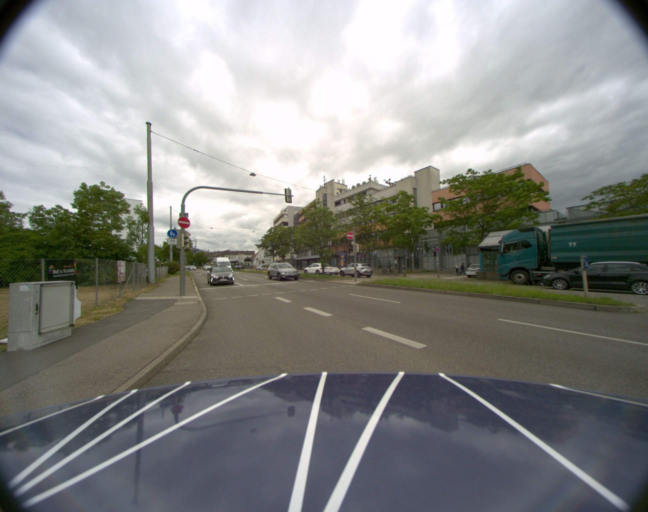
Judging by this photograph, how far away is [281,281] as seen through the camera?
20.3 m

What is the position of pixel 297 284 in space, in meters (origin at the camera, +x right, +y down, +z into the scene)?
(-2.12, 1.98, 17.69)

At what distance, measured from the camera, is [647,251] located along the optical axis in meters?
11.3

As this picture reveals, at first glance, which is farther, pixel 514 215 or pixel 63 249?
pixel 514 215

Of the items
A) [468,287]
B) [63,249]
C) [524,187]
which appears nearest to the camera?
[468,287]

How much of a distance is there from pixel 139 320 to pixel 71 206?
12991 mm

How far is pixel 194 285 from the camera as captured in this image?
61.1 ft

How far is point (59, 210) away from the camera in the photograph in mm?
13210

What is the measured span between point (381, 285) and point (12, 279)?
18993 millimetres

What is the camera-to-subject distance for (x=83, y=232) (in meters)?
13.2

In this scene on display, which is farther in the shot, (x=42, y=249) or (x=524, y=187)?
(x=524, y=187)

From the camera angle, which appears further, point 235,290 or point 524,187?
point 524,187

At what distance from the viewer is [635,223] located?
1164cm

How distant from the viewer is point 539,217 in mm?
29454

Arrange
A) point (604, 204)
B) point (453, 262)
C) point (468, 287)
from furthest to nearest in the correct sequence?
1. point (453, 262)
2. point (604, 204)
3. point (468, 287)

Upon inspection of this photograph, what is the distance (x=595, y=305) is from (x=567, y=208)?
30.9 meters

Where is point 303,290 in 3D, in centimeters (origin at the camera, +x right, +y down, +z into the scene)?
(-128, 191, 1364)

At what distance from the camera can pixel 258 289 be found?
14.8m

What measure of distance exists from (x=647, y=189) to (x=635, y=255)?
14152 millimetres

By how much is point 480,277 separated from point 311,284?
15175mm

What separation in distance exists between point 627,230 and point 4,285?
31916 mm

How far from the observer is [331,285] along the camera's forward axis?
15275 mm

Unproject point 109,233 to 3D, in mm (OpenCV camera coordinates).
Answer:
(-15038, -1742, 15836)
